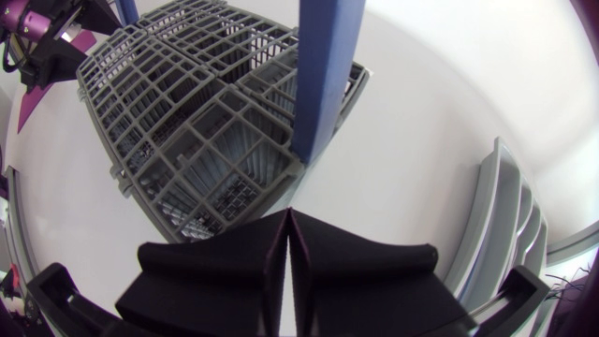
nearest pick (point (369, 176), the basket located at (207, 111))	basket located at (207, 111)
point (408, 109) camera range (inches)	11.4
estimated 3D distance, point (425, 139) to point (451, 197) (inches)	3.7
